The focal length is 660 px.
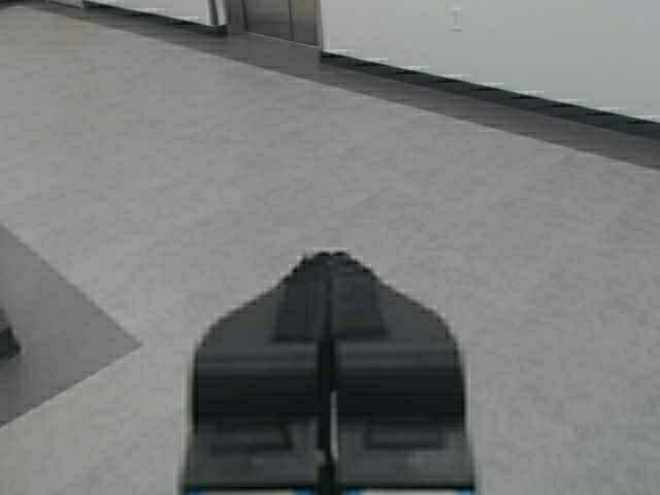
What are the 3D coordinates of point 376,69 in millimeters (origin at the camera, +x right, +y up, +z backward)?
(142, 992, -4044)

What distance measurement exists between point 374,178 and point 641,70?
1332 mm

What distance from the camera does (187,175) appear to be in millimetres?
2906

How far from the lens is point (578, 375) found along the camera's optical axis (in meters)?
1.735

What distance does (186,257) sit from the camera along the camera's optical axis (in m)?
2.330

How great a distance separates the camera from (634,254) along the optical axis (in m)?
2.220

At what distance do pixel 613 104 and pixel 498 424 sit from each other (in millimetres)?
2069

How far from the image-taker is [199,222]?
2.542 metres

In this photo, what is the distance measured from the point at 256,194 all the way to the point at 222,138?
2.148 feet

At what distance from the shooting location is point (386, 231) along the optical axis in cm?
241.9

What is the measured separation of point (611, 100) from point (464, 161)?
2.737 feet

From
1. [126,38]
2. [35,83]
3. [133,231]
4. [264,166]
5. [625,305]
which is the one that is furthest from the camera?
[126,38]

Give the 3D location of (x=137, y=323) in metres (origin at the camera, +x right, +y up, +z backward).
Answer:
(-0.651, -0.273, -2.019)

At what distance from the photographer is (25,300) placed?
2146 mm

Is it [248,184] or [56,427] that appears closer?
[56,427]

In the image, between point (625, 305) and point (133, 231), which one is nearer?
point (625, 305)

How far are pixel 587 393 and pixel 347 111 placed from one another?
2.182m

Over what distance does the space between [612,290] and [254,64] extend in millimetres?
2969

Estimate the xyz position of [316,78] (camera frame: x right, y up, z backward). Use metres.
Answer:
(-0.224, 0.926, -4.007)

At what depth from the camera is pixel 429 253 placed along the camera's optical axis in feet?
7.475

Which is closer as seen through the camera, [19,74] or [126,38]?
[19,74]

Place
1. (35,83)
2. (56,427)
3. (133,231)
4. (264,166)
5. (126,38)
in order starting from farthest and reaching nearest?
(126,38)
(35,83)
(264,166)
(133,231)
(56,427)

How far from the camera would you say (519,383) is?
1720mm
